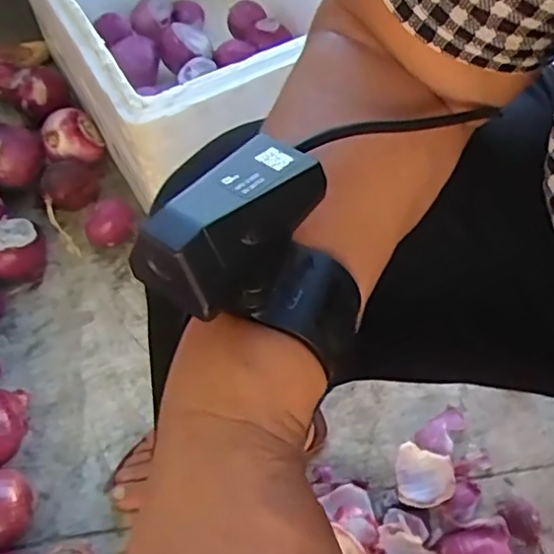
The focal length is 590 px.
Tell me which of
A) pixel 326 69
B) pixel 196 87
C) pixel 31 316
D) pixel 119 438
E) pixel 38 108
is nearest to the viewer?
pixel 326 69

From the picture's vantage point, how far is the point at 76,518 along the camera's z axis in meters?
0.680

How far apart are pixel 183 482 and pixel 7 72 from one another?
99.7 cm

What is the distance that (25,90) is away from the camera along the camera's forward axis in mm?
932

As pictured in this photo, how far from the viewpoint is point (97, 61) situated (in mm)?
676

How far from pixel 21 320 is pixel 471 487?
612 millimetres

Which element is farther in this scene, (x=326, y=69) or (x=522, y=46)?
(x=326, y=69)

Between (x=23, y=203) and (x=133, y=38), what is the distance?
1.130ft

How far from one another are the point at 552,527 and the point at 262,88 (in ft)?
1.980

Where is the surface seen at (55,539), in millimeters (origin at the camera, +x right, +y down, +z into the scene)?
(-243, 288, 667)

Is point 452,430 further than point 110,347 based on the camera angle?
No

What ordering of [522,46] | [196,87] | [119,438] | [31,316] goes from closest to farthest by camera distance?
[522,46]
[196,87]
[119,438]
[31,316]

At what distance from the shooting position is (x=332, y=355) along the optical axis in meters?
0.213

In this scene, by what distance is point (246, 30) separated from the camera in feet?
3.413

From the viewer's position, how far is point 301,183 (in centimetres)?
20.2

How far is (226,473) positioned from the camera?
0.178 m

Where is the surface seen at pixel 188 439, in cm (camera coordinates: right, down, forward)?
(-2.8, 5.1, 18.9)

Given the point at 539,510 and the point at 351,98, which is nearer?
the point at 351,98

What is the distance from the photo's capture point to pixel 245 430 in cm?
18.6

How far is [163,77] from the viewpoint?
0.991m

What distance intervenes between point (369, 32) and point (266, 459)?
198mm

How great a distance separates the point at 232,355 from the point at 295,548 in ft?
0.204

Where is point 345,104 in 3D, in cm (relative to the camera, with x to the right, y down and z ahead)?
(3.1, -7.8, 26.1)
